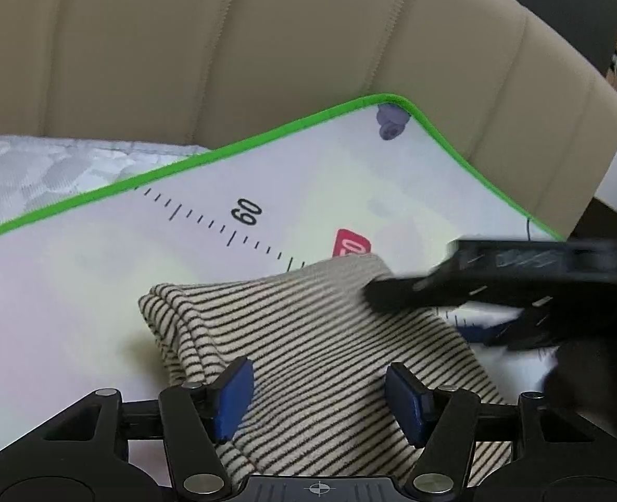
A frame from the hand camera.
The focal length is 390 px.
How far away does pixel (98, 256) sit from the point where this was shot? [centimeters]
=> 22.6 cm.
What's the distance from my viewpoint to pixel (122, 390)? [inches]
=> 6.6 in.
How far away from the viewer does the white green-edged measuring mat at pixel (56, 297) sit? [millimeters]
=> 189 mm.
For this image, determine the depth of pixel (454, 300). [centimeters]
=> 17.6 cm.
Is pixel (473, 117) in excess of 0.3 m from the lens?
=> Yep.
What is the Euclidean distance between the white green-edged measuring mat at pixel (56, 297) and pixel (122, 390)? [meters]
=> 0.071 m.
